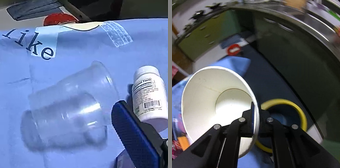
The white pill bottle @ column 152, row 98 vs pixel column 102, row 35, which is nearer the lens?

the white pill bottle @ column 152, row 98

Compare pixel column 154, row 83 with pixel column 113, row 28: which one is closer to the camera?

pixel column 154, row 83

Determine the distance from the white pill bottle @ column 152, row 98 to pixel column 102, row 35.

15.1cm

Report the point-to-point distance between pixel column 69, row 146 and pixel column 154, row 83.

12.8cm

Estimate depth: pixel column 101, row 145.

22.3cm

What's the z-distance of pixel column 119, row 65 from the camera?

30.4cm

I want the depth gap: how far behind pixel column 154, row 156 is pixel column 69, row 146?

13.7cm

